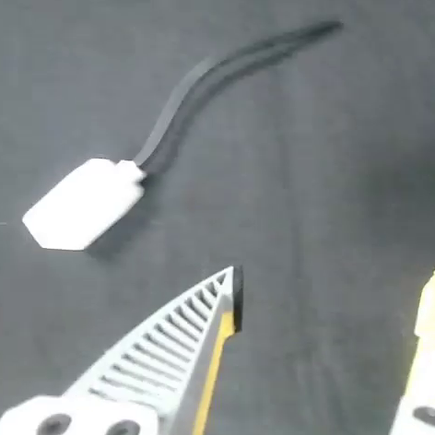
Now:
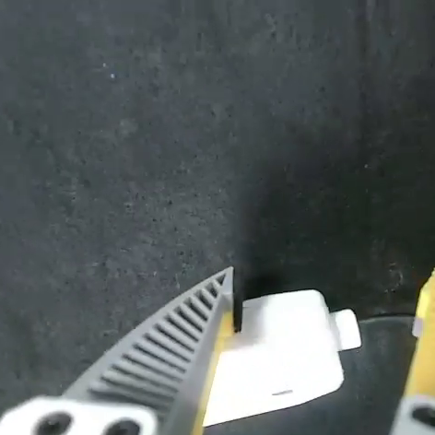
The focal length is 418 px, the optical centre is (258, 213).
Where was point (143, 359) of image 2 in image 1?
moved
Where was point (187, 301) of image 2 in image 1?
on the gripper
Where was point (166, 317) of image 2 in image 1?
on the gripper
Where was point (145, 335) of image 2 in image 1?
on the gripper
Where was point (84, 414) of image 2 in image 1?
on the gripper
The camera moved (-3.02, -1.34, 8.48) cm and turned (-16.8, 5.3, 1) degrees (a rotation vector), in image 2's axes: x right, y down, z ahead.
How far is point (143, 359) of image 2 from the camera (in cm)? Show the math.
Same point in image 1: it moved, so can't triangulate
Depth by eye: about 9.2 cm
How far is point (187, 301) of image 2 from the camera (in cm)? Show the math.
Same point in image 1: it moves with the camera, so can't triangulate
Depth by eye: about 11.2 cm
